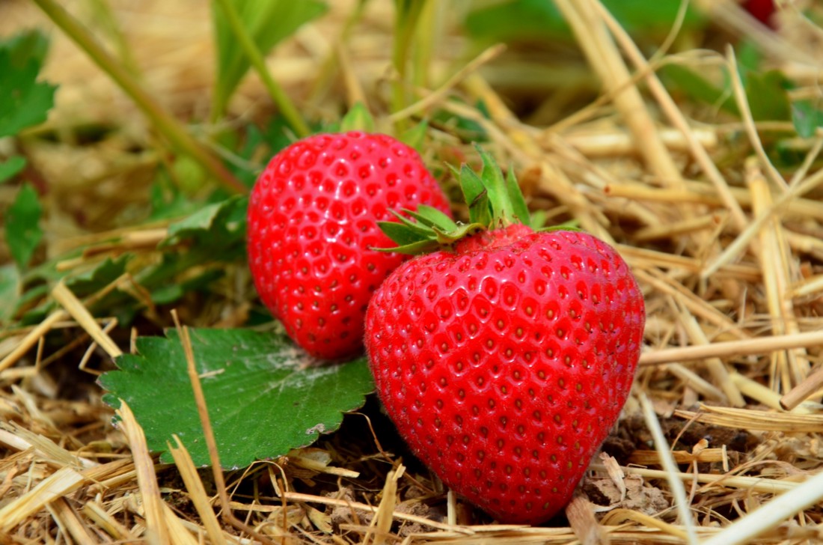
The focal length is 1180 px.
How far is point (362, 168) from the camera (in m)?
0.171
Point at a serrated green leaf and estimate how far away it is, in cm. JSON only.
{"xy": [236, 394], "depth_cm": 17.0}
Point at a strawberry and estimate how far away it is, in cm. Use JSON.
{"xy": [503, 349], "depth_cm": 14.7}
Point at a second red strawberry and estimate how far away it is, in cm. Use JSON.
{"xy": [330, 232], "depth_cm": 16.9}
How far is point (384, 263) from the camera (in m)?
0.170
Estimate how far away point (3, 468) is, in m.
0.163
